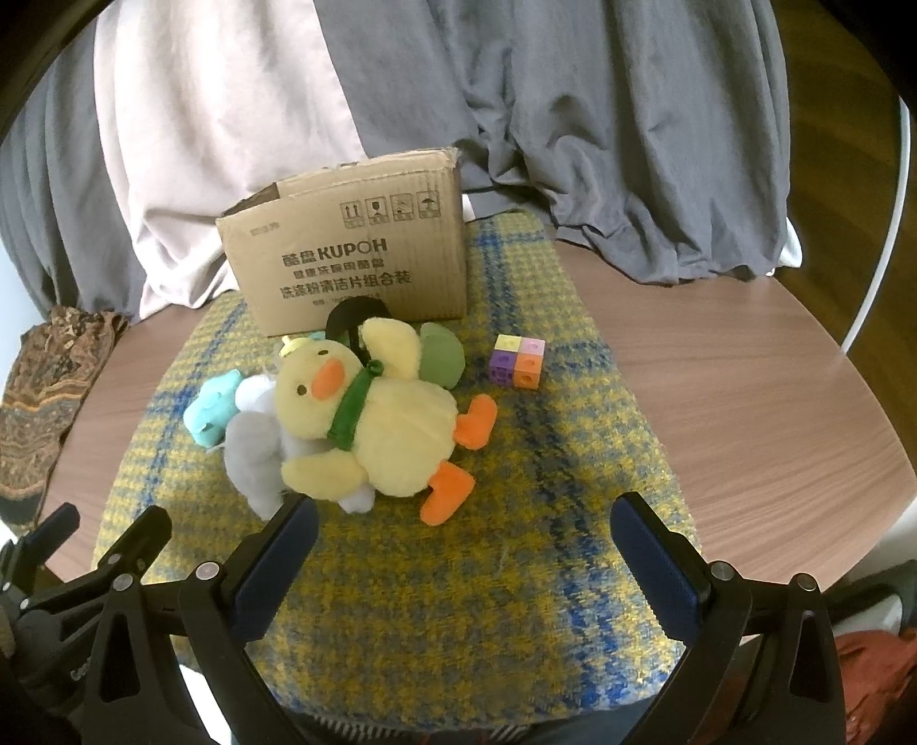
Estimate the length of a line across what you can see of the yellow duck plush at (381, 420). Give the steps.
Physical size ≈ 9.2 cm
Edges: (367, 482), (404, 323)
Size in pixels = √((404 − 367)² + (482 − 323)²) = 163 px
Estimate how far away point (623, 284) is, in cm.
38.4
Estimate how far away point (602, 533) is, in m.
0.187
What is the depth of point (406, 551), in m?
0.191
